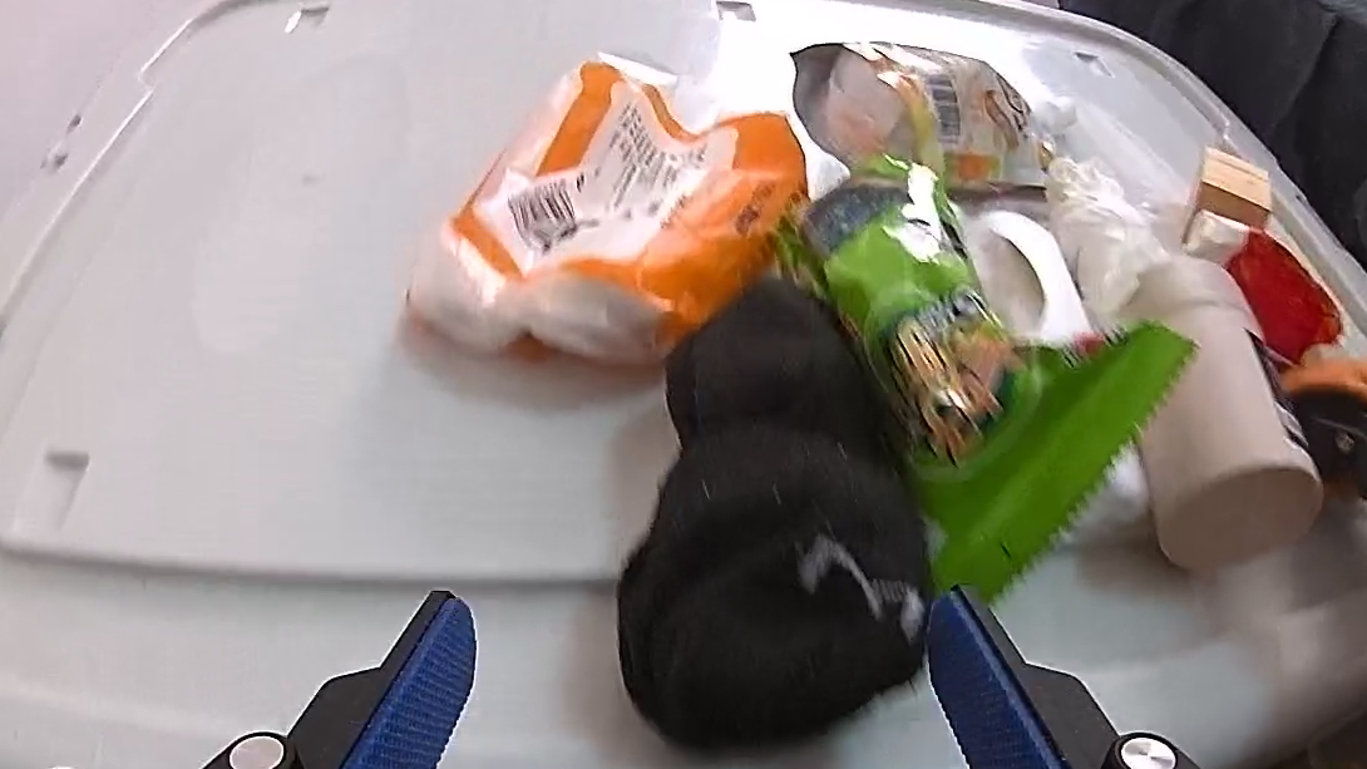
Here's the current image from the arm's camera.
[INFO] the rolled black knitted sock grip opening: 4.8 centimeters
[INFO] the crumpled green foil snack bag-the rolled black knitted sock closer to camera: the rolled black knitted sock
